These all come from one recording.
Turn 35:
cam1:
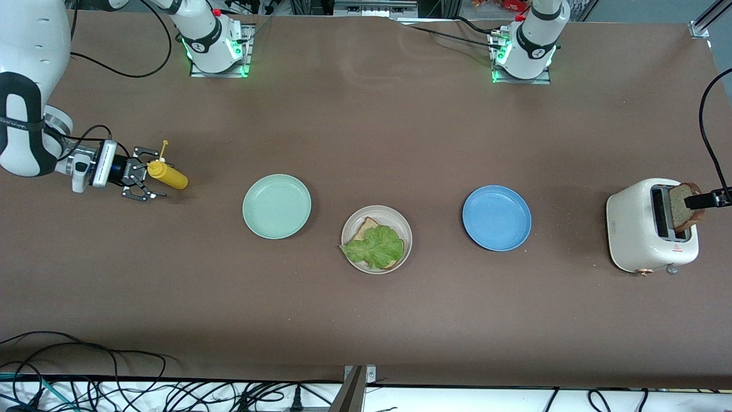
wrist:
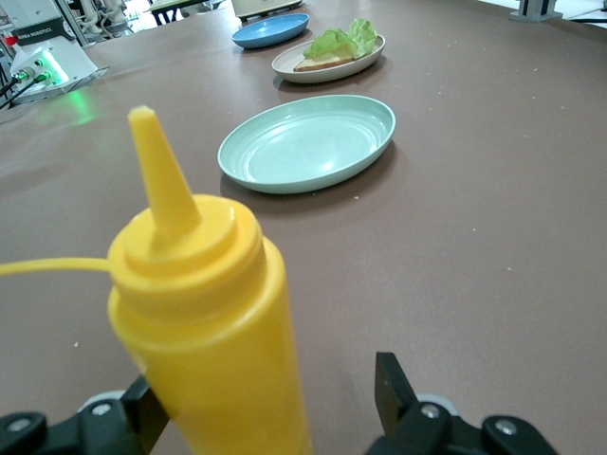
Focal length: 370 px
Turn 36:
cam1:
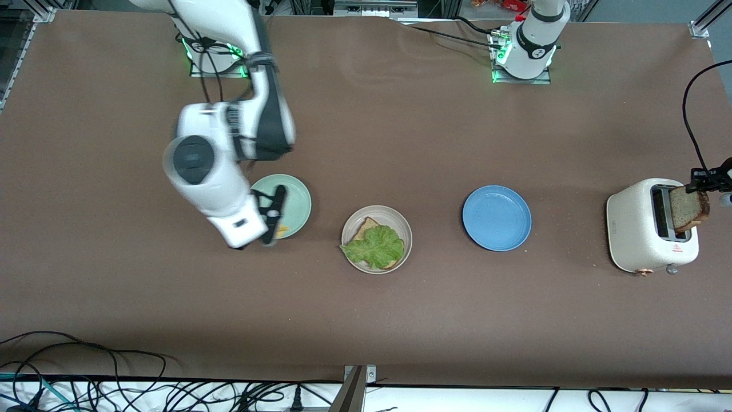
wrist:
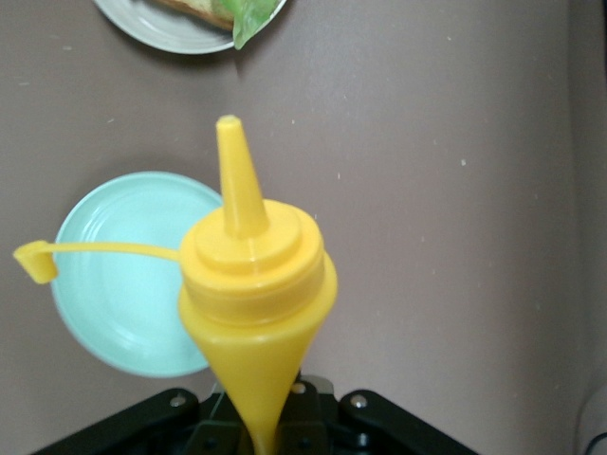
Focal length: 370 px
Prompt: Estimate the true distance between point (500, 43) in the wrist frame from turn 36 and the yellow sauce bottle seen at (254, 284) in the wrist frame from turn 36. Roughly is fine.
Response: Approximately 39 cm.

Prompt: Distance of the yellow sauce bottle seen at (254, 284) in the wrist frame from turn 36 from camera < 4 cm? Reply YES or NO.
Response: NO.

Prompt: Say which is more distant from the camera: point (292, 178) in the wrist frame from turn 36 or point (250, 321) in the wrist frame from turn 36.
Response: Point (292, 178) in the wrist frame from turn 36.

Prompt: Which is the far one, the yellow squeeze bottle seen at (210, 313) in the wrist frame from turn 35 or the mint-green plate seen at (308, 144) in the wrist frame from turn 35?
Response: The mint-green plate.

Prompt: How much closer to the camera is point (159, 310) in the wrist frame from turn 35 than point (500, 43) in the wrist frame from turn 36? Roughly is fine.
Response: 27 cm.

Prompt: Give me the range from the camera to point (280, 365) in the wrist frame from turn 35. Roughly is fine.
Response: Approximately 11 cm.

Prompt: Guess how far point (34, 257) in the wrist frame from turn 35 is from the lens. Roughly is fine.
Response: Approximately 38 cm.

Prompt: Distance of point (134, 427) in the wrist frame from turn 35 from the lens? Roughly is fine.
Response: Approximately 11 cm.

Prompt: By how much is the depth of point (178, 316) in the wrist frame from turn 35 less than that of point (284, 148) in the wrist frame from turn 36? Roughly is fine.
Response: 28 cm.

